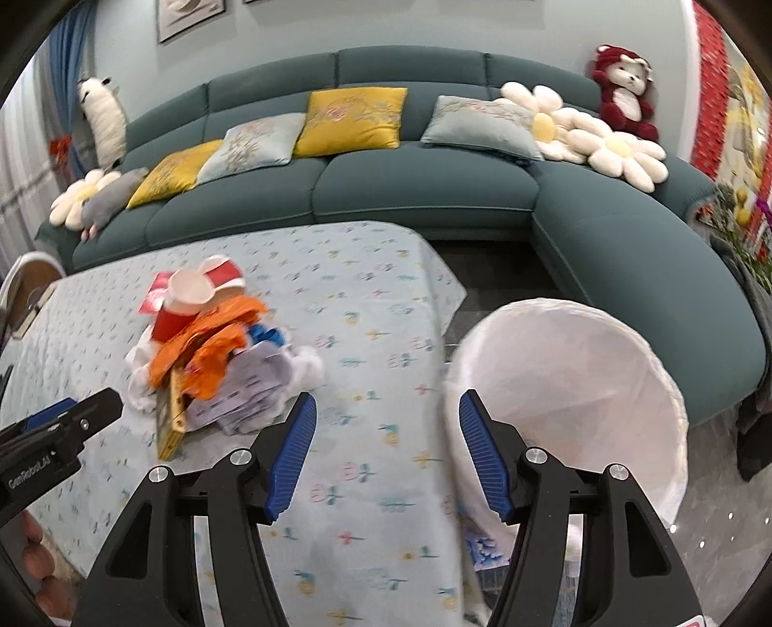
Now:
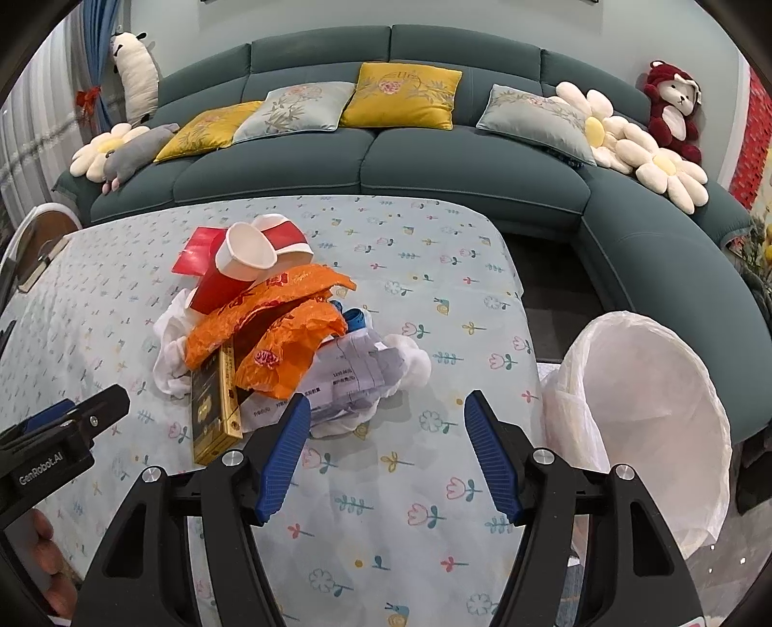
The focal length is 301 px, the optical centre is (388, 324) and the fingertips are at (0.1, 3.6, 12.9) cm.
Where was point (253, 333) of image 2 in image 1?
[191, 354]
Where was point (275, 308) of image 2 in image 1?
[206, 333]
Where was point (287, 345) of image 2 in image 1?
[204, 358]
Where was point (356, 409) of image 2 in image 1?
[265, 407]
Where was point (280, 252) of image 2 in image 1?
[218, 289]
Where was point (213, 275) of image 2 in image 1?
[163, 312]
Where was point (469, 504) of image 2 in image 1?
[363, 485]
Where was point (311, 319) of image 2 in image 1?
[219, 338]
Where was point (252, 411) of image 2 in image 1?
[194, 413]
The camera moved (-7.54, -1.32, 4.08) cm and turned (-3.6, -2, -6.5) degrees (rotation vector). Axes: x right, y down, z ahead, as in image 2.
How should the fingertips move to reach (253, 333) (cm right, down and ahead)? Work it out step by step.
Match in image 1: (191, 354)
Lens distortion: too large to triangulate
Depth by eye: about 20.3 cm
Right of the camera: about -9.8 cm
Down from the camera: about 0.7 cm
From the fingertips = (right, down, depth) - fingertips = (-9.8, 0.7, 20.3) - (0.1, 3.6, 12.9) = (-9.9, -2.9, 7.4) cm
Would the fingertips close on that exact spot? no
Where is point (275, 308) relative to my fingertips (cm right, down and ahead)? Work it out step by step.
Match in image 1: (206, 333)
Lens distortion: too large to triangulate
Depth by eye: about 20.0 cm
Right of the camera: about -7.9 cm
Down from the camera: about -1.1 cm
From the fingertips = (right, down, depth) - fingertips = (-7.9, -1.1, 20.0) - (0.1, 3.6, 12.9) = (-8.0, -4.7, 7.1) cm
Would the fingertips close on that exact spot? no
